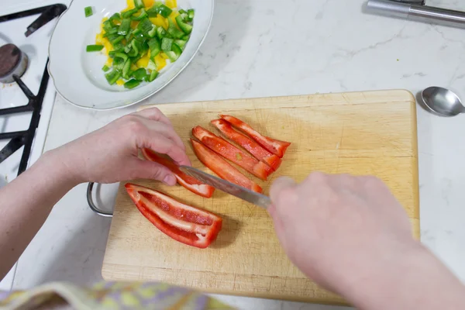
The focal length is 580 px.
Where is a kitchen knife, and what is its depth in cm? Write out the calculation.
Position in the image: (228, 187)
Edges: (179, 167), (270, 204)
Size in the image = √((270 - 179)² + (204 - 167)²) = 98 px
True size ≈ 8.9 cm
Distance from the camera = focal length × true size / size in the image = 580 × 8.9 / 98 = 52.7 cm
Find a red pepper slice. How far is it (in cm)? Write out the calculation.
Position in the image: (176, 217)
Edges: (125, 186), (215, 238)
Size in the image = √((215 - 125)² + (238 - 186)²) = 104 px
True size ≈ 10.7 cm
Distance from the camera = focal length × true size / size in the image = 580 × 10.7 / 104 = 59.7 cm
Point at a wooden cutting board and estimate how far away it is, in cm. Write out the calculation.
Position in the image: (249, 225)
Edges: (105, 278), (414, 106)
Size in the image = √((414 - 105)² + (278 - 106)²) = 354 px
True size ≈ 35.4 cm
Distance from the camera = focal length × true size / size in the image = 580 × 35.4 / 354 = 58.0 cm
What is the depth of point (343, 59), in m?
0.65
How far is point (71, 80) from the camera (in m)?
0.68
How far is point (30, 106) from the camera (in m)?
0.72
